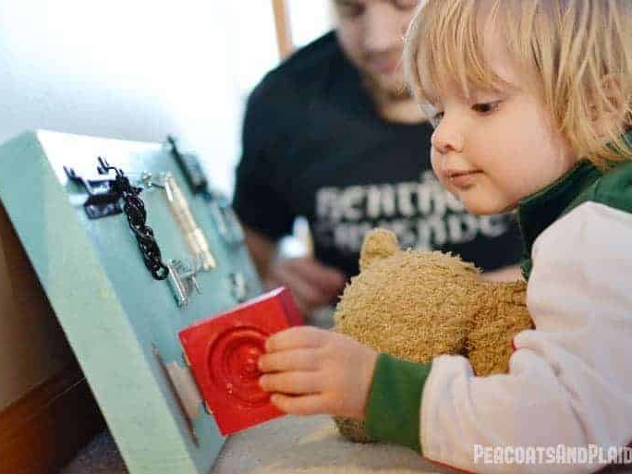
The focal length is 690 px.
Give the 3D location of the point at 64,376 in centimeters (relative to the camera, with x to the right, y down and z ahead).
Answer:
(-27, 15, 75)

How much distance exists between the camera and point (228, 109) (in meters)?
1.74

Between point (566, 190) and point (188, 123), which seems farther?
point (188, 123)

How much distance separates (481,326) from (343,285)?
0.56 metres

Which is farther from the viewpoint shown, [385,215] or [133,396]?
[385,215]

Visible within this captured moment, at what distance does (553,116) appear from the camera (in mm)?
583

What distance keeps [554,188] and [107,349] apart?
16.0 inches

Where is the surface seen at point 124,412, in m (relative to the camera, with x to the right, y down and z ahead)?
(-0.16, 0.15, 0.58)

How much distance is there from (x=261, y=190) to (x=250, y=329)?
0.75 metres

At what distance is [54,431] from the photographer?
71 centimetres

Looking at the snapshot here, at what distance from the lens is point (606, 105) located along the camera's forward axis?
58 centimetres

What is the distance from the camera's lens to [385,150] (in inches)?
48.1

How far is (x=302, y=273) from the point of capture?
118cm

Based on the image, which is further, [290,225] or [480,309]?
[290,225]

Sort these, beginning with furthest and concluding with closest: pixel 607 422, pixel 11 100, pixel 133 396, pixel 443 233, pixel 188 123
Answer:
pixel 188 123
pixel 443 233
pixel 11 100
pixel 133 396
pixel 607 422

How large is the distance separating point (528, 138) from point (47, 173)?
42 cm

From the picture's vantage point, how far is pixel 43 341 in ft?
2.37

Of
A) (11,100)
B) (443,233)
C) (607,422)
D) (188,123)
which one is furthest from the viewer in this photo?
(188,123)

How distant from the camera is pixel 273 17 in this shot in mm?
1865

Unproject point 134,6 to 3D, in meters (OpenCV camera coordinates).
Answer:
(-0.32, -0.40, 1.20)

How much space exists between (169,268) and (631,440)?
47 cm

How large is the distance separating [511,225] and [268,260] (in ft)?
1.45

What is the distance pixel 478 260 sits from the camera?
115 centimetres
